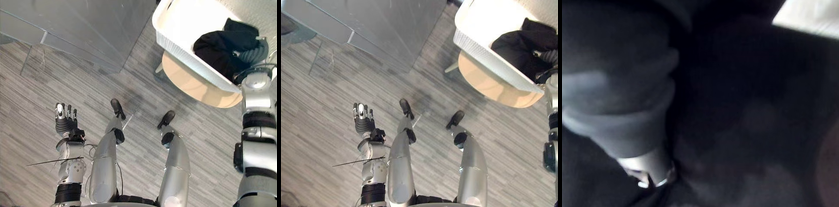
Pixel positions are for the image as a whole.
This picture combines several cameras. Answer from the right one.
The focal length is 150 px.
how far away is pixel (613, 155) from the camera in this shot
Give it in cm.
Approximately 6.5 cm.
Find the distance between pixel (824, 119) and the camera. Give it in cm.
Around 9.9 cm.
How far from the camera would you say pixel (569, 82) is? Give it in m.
Estimated at 0.041 m.
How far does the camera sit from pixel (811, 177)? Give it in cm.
The camera is 7.0 cm from pixel (811, 177).
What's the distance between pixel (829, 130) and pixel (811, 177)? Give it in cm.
About 4.4 cm, straight-line.
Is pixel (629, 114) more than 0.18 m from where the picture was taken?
No
